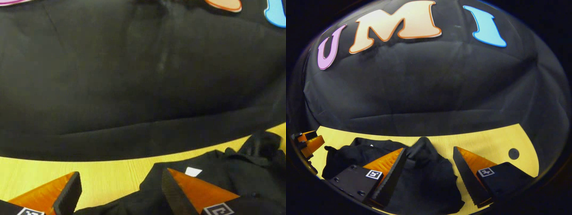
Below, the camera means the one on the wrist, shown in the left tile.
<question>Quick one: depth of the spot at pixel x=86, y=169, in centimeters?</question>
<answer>27.6 cm</answer>
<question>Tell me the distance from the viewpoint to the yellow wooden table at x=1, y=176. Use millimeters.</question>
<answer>207 mm</answer>
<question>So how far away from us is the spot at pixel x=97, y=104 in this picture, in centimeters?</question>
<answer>37.7 cm</answer>
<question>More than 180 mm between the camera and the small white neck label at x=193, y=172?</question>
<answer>yes</answer>
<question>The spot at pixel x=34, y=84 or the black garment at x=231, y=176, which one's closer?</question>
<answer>the black garment at x=231, y=176</answer>
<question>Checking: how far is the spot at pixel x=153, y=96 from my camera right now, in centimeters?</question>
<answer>40.8 cm</answer>
